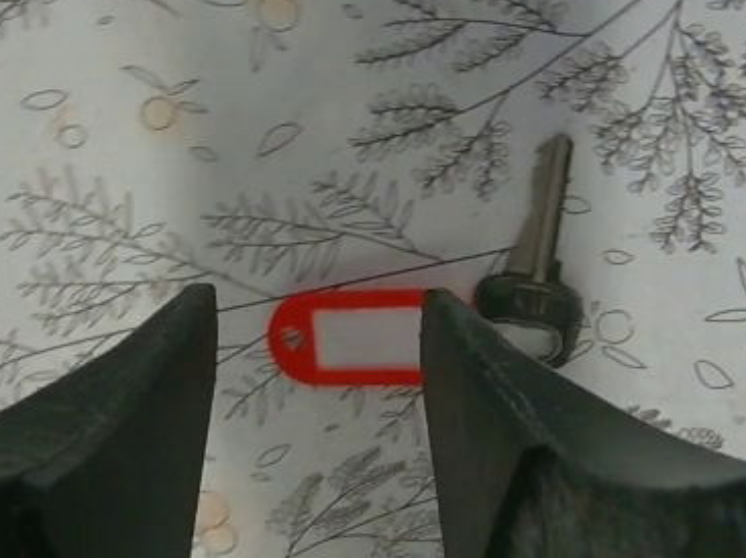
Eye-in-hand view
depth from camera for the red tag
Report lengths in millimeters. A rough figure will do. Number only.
184

